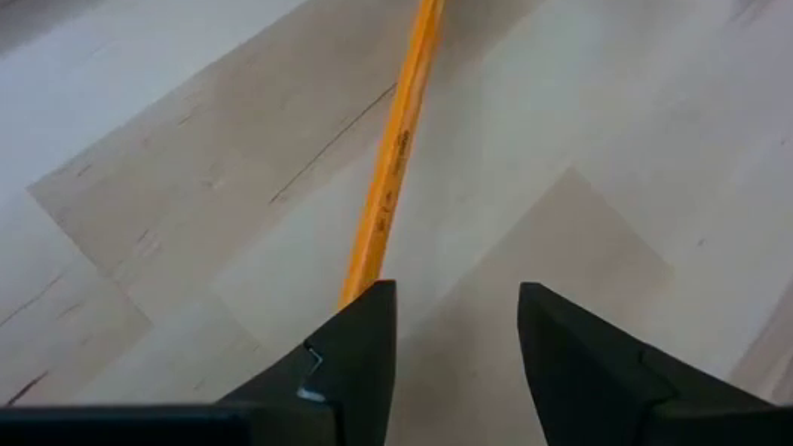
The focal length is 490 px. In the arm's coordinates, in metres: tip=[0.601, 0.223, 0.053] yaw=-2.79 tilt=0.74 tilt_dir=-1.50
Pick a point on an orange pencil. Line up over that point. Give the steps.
Orange pencil: pixel (404, 112)
Where the gripper would land: (438, 314)
Offset right in the picture: about -0.011 m
Offset up in the picture: about 0.051 m
Picture right, in the arm's axes = (cos(yaw), sin(yaw)) = (cos(-2.79), sin(-2.79)) = (-0.939, -0.344)
Picture up, in the arm's axes = (-sin(yaw), cos(yaw)) = (0.344, -0.939)
Move = offset right * picture right + offset up * picture up = -0.011 * (-0.939, -0.344) + 0.051 * (0.344, -0.939) = (0.028, -0.044) m
Goal = tip + move = (0.601, 0.223) + (0.028, -0.044) = (0.629, 0.179) m
Distance to move = sqrt(0.028^2 + (-0.044)^2) = 0.052 m
Lined up before the move (within 0.02 m)? 0.052 >= 0.02, so no
